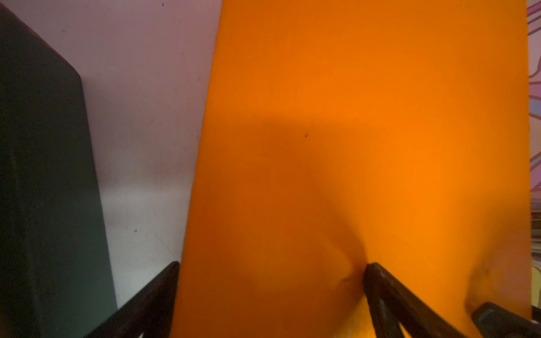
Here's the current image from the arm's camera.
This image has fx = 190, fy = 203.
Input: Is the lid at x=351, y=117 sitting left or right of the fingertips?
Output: To line up with the lid at x=351, y=117, the gripper must shift right.
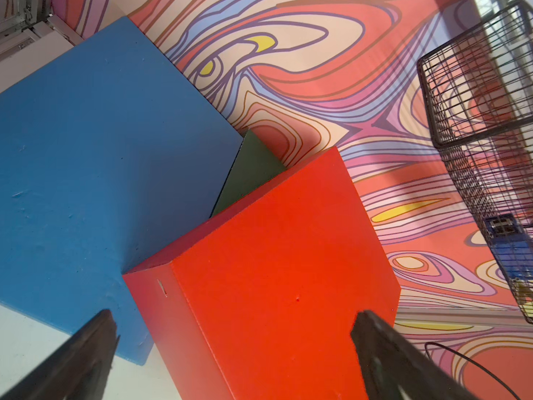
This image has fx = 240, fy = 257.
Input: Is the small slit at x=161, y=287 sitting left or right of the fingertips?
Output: To line up with the small slit at x=161, y=287, the gripper must shift left.
